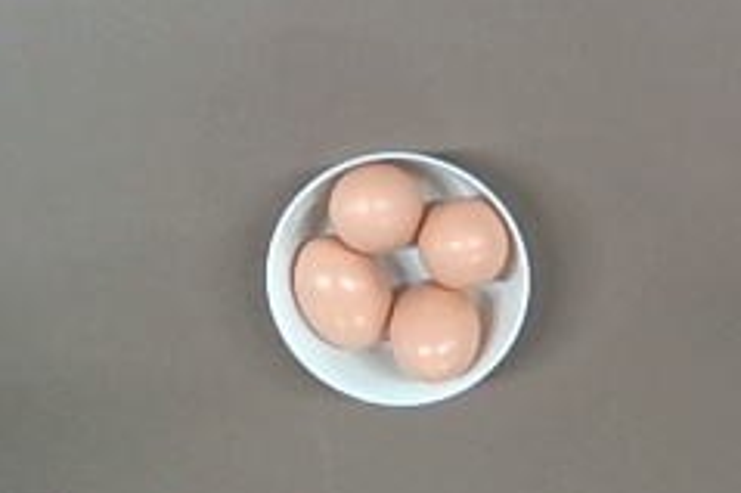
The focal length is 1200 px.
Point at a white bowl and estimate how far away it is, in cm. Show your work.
Location: (364, 373)
Endpoints: (268, 279), (528, 279)
Apparent span = 528 - 268 = 260 px
Actual span: about 12.0 cm
Distance from the camera = focal length * actual span / apparent span = 1200 * 12.0 / 260 = 55.4 cm
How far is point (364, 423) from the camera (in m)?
0.604
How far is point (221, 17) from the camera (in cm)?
56.9
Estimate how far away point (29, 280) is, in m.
0.593
